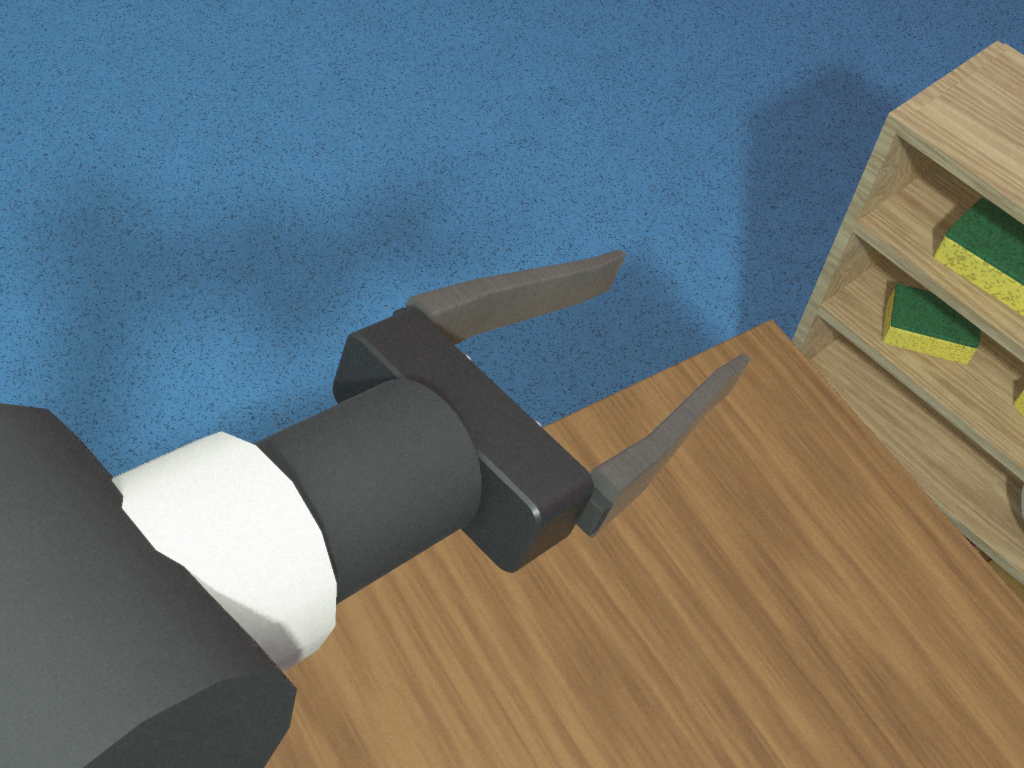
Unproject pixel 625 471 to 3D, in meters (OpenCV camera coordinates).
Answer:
(0.037, 0.029, 0.394)

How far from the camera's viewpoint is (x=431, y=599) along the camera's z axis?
2.502 feet

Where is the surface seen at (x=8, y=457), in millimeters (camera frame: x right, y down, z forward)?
(-120, 17, 287)

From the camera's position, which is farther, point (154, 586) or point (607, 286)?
point (607, 286)

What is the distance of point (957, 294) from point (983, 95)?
19.2 cm

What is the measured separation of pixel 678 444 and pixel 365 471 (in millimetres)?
135

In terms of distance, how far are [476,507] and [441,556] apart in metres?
0.413

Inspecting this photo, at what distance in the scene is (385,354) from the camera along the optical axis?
0.391 m

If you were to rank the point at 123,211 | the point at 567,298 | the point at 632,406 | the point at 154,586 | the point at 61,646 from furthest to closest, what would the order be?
the point at 123,211 → the point at 632,406 → the point at 567,298 → the point at 154,586 → the point at 61,646

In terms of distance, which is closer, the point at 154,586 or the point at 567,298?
the point at 154,586

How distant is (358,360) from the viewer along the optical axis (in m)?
0.397

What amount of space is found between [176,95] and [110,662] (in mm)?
1978

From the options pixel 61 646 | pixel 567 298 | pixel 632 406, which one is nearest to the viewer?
pixel 61 646

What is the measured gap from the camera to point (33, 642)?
255 mm

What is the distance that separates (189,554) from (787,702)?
531 millimetres

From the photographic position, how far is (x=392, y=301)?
1.856 metres

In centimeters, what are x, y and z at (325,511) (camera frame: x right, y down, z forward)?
(-5.1, 3.5, 33.0)

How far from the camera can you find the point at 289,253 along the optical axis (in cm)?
189.8

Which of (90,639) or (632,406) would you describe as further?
(632,406)

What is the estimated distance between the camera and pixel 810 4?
7.730 feet

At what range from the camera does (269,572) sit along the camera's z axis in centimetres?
30.6

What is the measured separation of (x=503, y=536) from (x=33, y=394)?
1.498 m

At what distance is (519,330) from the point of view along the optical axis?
6.040ft
